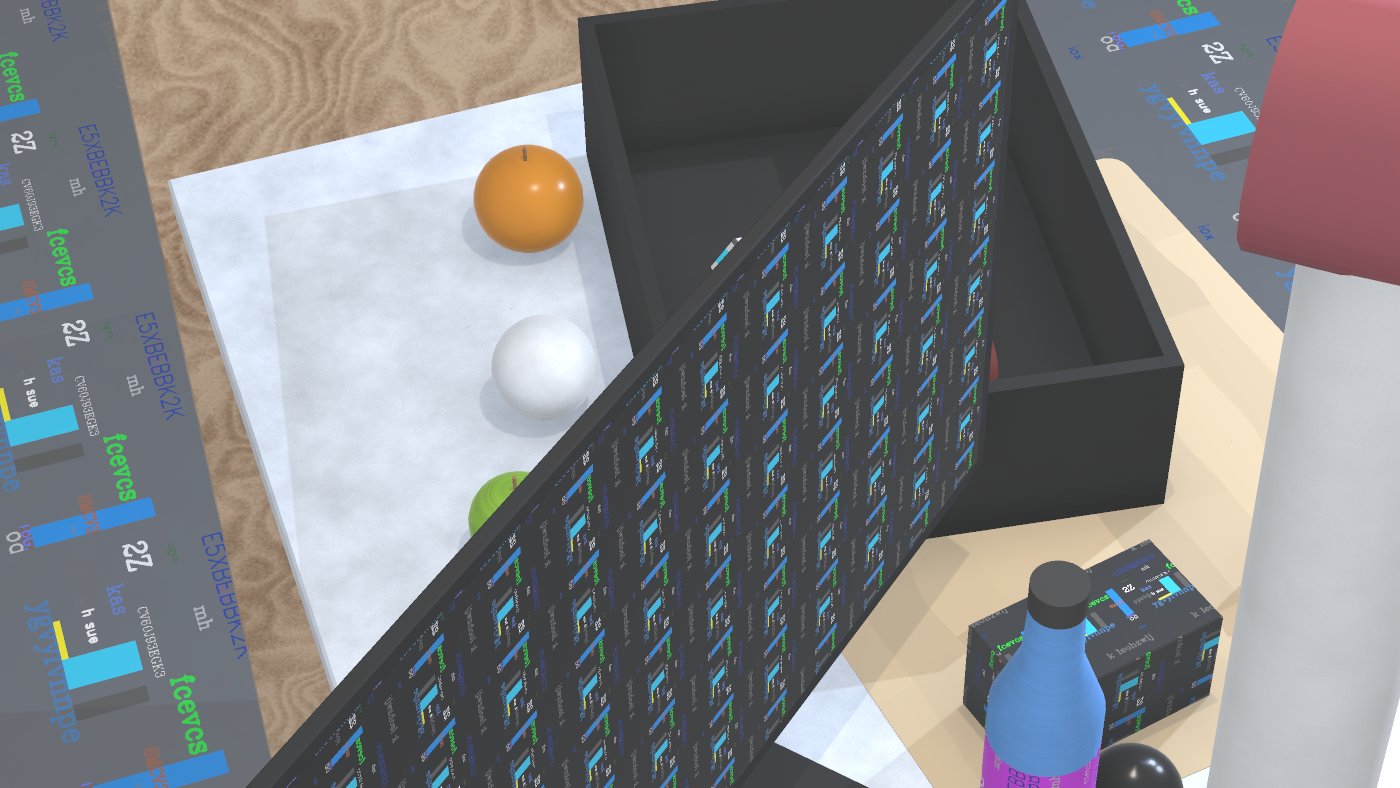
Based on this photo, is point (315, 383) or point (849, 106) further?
point (849, 106)

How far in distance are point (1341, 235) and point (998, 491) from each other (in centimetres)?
83.8

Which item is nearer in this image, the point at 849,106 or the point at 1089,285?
the point at 1089,285

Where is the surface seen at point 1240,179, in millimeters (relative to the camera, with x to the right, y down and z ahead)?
(642, -255, 3243)

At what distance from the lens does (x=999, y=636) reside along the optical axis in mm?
1518

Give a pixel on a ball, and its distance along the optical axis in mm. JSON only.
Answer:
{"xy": [543, 367], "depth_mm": 1696}

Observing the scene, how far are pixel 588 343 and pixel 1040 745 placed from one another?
0.47 m

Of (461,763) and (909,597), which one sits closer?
(461,763)

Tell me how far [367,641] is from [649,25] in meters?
0.48

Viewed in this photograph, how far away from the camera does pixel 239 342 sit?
1.80m

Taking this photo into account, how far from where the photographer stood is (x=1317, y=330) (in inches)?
34.25

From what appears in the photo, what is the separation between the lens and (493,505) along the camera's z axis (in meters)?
1.62

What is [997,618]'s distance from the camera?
1527 millimetres

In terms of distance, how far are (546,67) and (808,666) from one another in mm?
720

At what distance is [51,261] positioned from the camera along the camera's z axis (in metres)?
3.18

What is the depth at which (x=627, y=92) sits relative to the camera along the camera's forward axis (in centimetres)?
188.2

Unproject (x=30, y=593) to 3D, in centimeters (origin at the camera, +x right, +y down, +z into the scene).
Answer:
(-69.2, 20.6, 282.3)

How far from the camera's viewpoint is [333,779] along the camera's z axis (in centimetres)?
102.5
